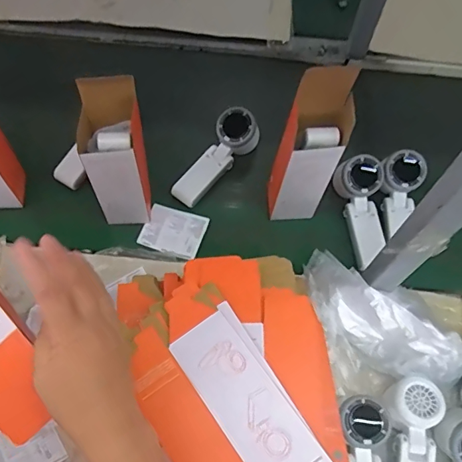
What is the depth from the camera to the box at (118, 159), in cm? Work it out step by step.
Opposite edges: (101, 76), (123, 224)
True size across the view ≈ 19.2 cm
Size in the image = √((123 - 101)² + (224 - 76)²) = 150 px
Focal length ≈ 470 px
Depth = focal length × true size / size in the image = 470 × 19.2 / 150 = 60.2 cm
